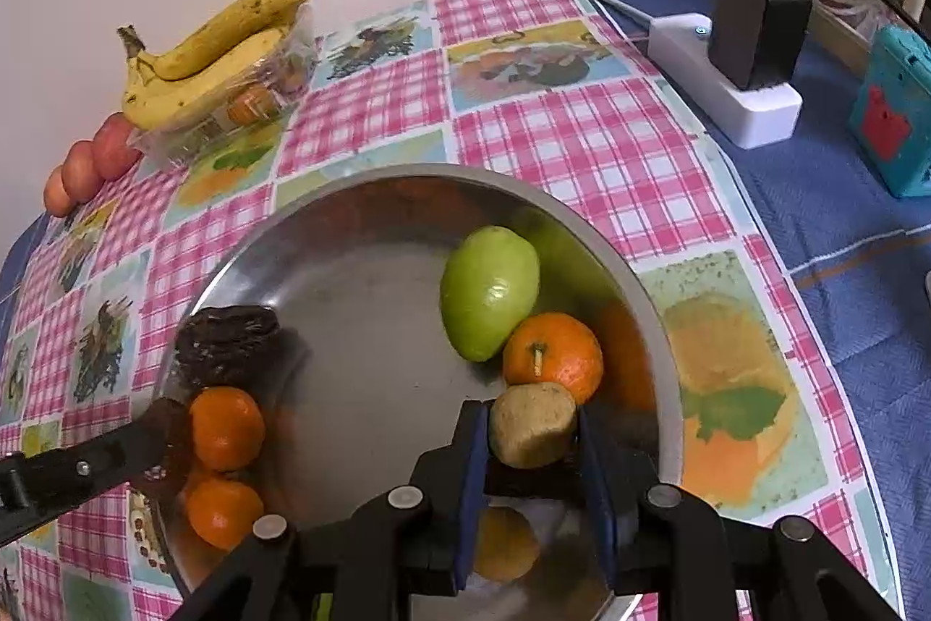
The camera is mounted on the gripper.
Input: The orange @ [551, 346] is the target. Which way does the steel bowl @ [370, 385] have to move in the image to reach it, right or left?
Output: Right.
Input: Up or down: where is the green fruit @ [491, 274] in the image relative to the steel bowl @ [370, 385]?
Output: Up.
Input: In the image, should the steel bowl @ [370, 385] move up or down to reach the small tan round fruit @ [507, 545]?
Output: Down.
